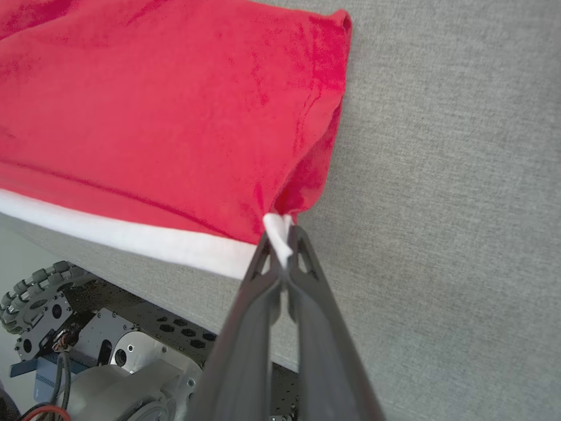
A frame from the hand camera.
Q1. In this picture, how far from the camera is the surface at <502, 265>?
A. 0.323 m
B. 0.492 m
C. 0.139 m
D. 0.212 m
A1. C

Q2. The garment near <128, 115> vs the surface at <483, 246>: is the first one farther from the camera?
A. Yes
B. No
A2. A

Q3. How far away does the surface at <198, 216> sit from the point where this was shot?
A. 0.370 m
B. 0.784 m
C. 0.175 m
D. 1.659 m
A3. C

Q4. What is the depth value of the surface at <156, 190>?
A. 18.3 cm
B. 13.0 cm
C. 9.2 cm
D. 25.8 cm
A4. A

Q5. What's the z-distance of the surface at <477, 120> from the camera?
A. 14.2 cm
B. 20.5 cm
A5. A

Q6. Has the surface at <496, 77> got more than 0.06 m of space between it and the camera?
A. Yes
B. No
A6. A

